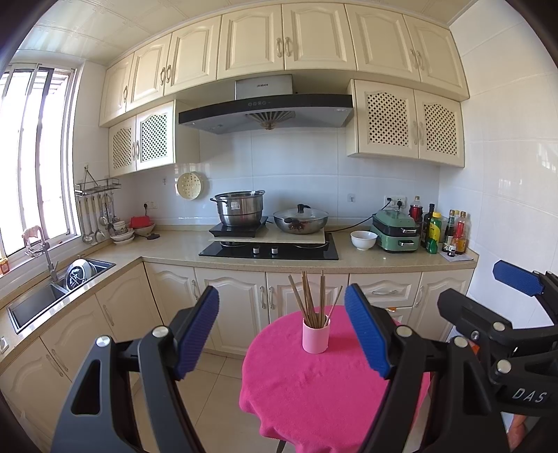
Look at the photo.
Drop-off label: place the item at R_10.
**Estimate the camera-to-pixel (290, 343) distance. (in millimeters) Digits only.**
621

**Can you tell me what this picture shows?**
It shows a kitchen with cream cabinets, a cooktop under a black range hood, a sink by a window, and a round table with a bright pink cover, with black gripper parts in the foreground.

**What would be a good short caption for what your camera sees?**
Cream kitchen with a pink-covered table

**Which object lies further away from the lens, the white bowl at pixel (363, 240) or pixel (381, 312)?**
white bowl at pixel (363, 240)

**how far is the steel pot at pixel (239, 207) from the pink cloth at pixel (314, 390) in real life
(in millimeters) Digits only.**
944

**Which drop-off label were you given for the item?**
The item should go to R_10.

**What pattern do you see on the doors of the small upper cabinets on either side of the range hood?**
They have a lattice pattern of small dark holes.

